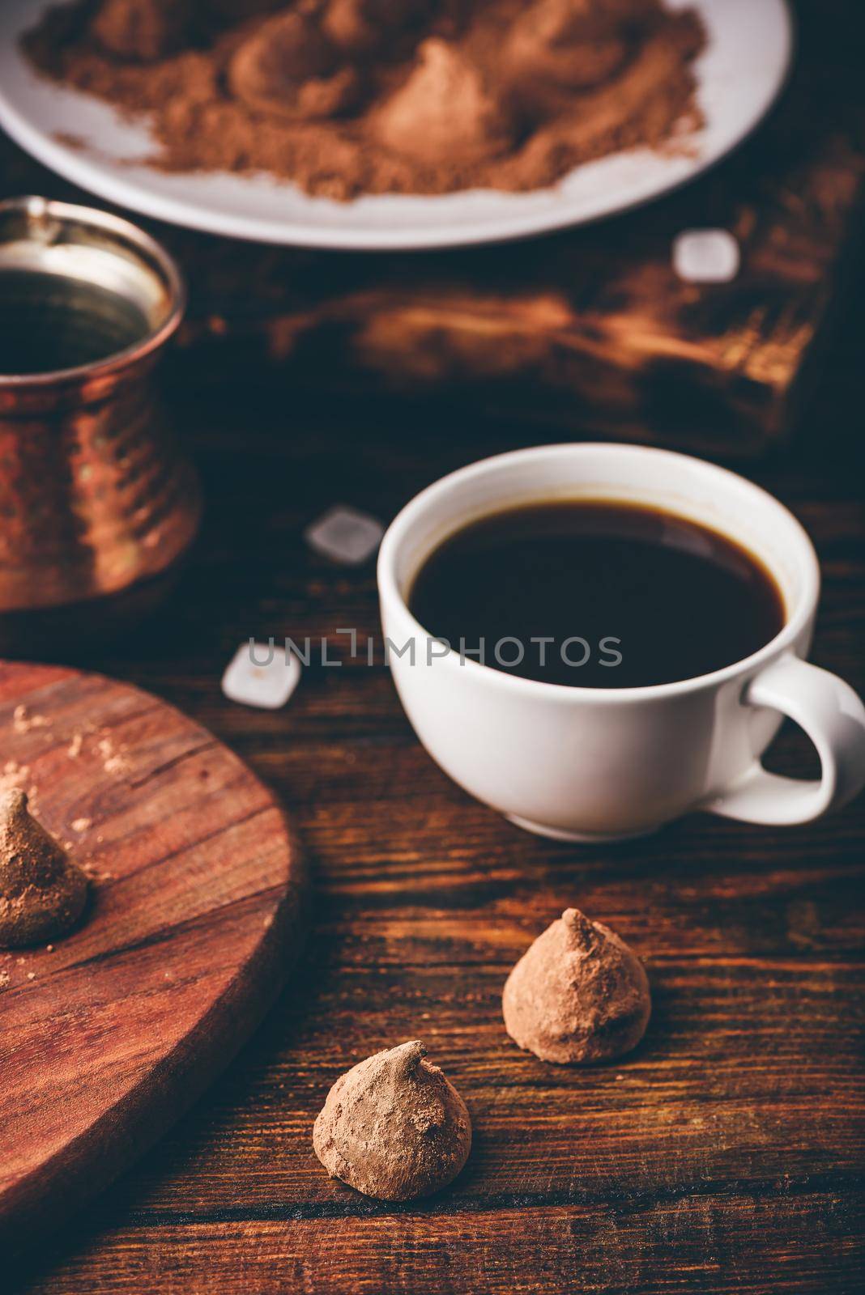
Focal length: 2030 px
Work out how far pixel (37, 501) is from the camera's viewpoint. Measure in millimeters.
430 mm
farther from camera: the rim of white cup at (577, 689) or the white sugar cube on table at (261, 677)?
the white sugar cube on table
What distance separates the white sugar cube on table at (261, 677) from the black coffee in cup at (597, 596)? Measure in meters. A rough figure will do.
0.09 m
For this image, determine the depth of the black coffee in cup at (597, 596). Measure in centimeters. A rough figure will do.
41 cm
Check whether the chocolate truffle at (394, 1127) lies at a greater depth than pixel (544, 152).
nope
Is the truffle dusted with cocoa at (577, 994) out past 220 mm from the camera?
yep
